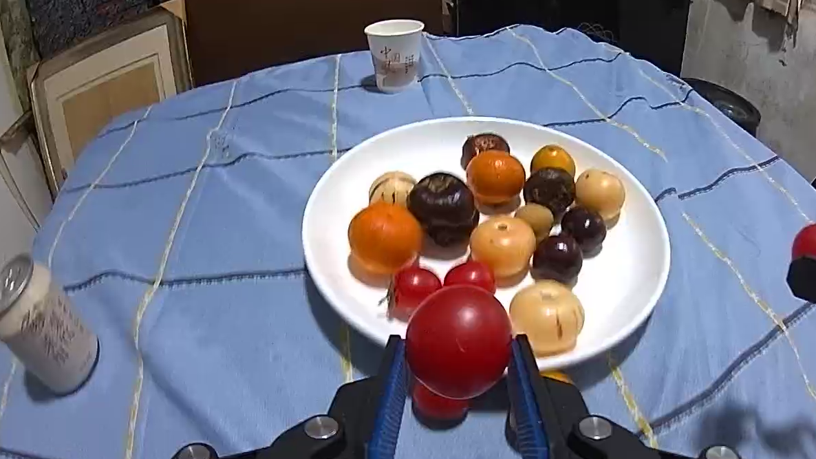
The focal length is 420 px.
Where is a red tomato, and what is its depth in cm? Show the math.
Position in the image: (457, 340)
Edges: (419, 382), (500, 302)
Apparent size = √((500 − 419)² + (382 − 302)²) = 114 px
Real size ≈ 3.1 cm
Distance = focal length × real size / apparent size = 420 × 3.1 / 114 = 11.4 cm
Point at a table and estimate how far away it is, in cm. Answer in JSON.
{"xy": [201, 287], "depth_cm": 27.7}
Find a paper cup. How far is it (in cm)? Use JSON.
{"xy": [394, 54], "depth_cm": 47.4}
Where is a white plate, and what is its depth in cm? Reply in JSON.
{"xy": [635, 273], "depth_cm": 27.5}
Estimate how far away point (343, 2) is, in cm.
112.9
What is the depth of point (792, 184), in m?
0.369
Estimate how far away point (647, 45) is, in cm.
144.9
